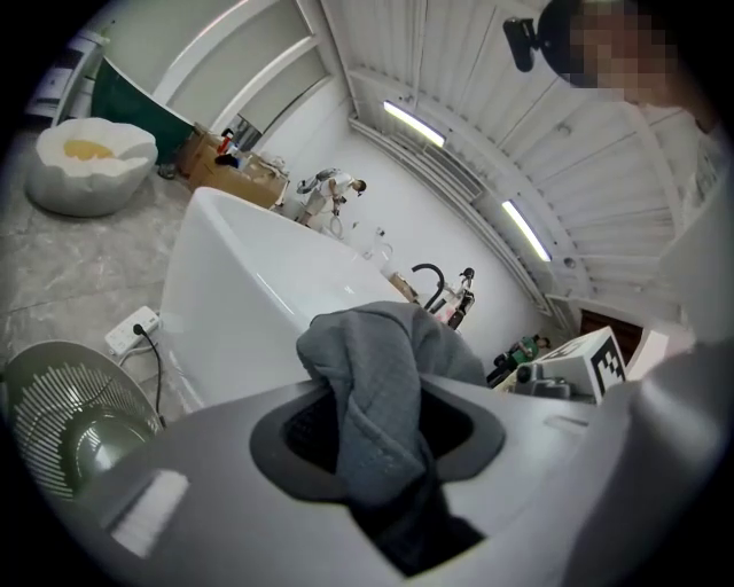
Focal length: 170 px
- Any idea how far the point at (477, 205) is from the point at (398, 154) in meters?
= 1.94
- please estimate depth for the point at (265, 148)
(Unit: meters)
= 2.06
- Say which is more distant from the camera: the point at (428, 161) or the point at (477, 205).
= point at (477, 205)
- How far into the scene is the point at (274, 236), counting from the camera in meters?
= 0.56
